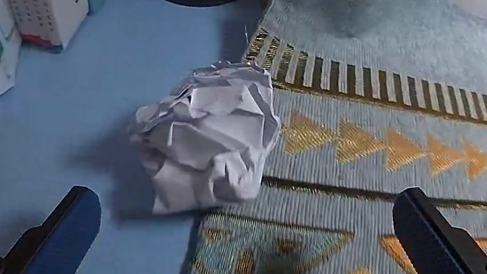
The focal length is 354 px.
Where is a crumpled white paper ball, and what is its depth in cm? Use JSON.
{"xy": [208, 139], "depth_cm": 11.8}
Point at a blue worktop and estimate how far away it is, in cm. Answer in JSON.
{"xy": [30, 142], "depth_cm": 15.1}
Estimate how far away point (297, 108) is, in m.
0.182
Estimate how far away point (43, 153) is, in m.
0.149
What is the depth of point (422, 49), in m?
0.226
